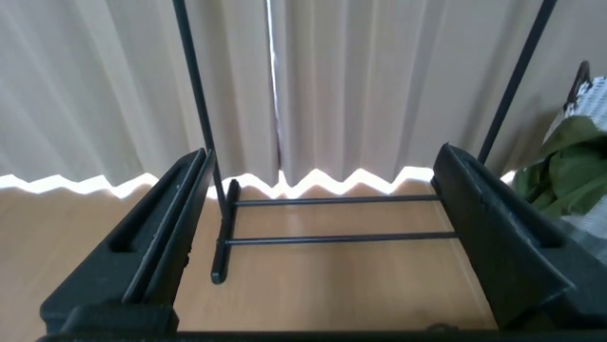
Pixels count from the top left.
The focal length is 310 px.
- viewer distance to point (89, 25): 83cm
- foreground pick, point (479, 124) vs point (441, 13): point (441, 13)
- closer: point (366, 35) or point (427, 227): point (366, 35)
